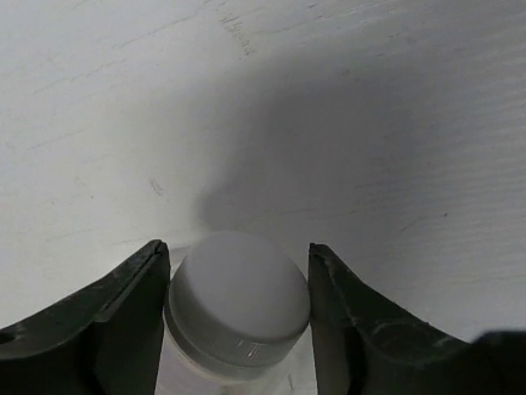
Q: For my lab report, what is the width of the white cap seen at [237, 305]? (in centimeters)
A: 3.7 centimeters.
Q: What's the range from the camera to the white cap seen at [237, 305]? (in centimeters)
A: 12.6 centimeters.
